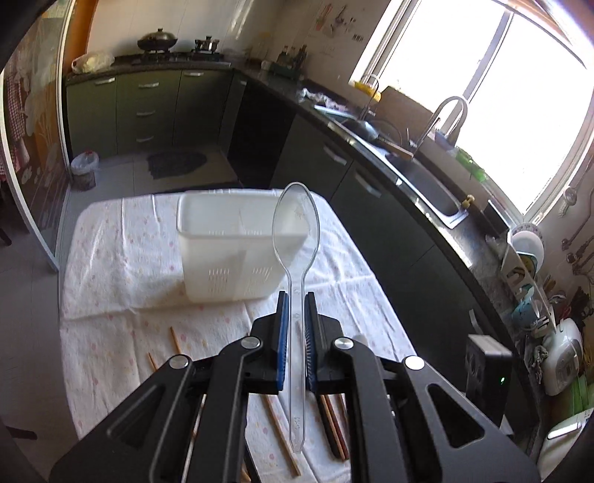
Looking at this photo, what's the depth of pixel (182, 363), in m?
0.064 m
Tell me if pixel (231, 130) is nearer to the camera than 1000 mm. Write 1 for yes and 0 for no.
0
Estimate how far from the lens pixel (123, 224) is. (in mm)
335 mm
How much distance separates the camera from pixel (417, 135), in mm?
952 mm
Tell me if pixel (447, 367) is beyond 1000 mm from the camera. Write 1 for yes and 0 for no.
0
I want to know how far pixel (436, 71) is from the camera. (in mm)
864 mm
